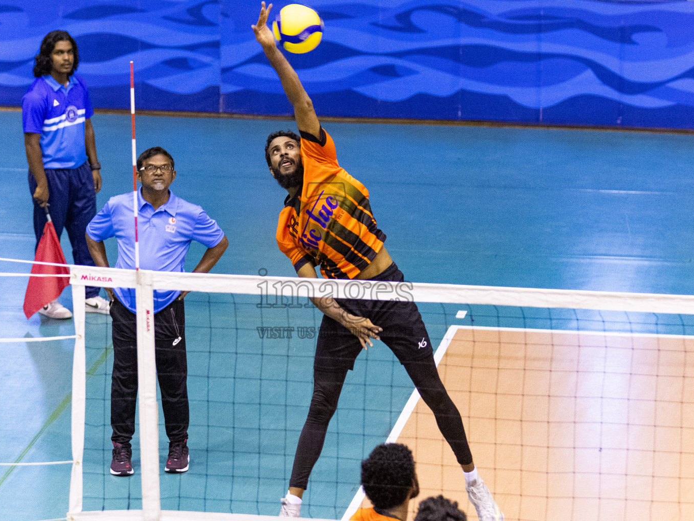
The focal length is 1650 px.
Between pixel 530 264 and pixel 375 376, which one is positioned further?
pixel 530 264

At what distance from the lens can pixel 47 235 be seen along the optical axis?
14.2 m

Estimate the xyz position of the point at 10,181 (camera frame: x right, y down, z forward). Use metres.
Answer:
(-4.88, -1.15, 23.95)

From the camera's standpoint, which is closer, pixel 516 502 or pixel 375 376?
pixel 516 502

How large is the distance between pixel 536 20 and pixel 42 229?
1711 cm

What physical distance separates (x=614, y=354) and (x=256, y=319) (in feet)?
11.4

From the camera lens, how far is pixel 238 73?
3181 centimetres

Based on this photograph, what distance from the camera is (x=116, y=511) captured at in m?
8.42

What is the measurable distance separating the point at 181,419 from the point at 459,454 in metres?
2.02

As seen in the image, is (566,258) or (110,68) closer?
(566,258)

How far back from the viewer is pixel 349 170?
25313 mm

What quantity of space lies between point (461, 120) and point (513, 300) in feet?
79.6

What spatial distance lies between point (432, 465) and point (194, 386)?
2.77m

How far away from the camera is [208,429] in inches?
465

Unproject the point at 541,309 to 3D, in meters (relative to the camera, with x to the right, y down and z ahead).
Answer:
(1.92, 0.48, 16.33)

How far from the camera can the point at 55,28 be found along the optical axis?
1245 inches

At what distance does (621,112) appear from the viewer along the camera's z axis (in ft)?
102

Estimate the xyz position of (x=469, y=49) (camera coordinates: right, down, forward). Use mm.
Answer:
(2281, -3940, 30908)

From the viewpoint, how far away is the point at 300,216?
9.24 m

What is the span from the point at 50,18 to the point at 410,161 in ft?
29.8

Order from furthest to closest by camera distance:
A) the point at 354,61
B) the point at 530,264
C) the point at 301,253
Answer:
1. the point at 354,61
2. the point at 530,264
3. the point at 301,253

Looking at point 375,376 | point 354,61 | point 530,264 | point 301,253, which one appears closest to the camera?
point 301,253

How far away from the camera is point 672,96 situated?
30.7m
